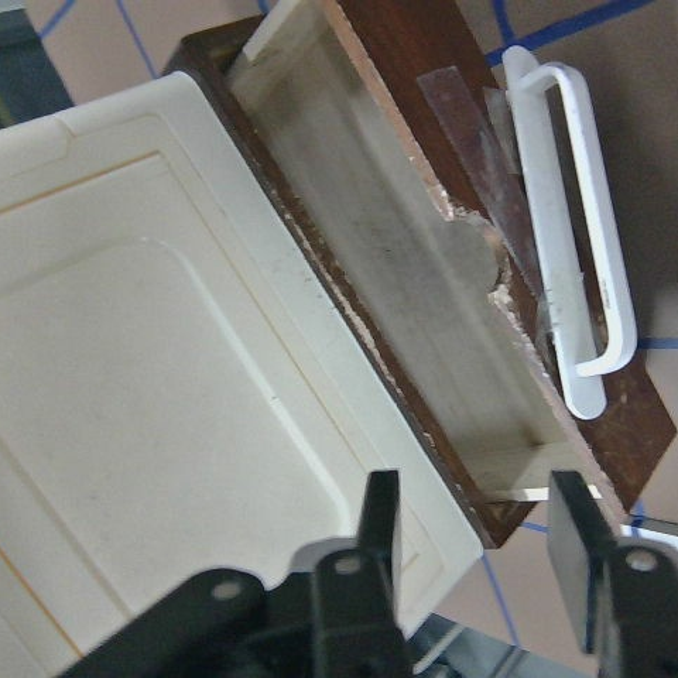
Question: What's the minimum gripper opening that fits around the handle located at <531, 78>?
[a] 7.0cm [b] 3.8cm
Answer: [b]

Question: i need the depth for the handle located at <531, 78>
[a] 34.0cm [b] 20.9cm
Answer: [a]

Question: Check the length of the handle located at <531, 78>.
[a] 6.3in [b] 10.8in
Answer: [a]

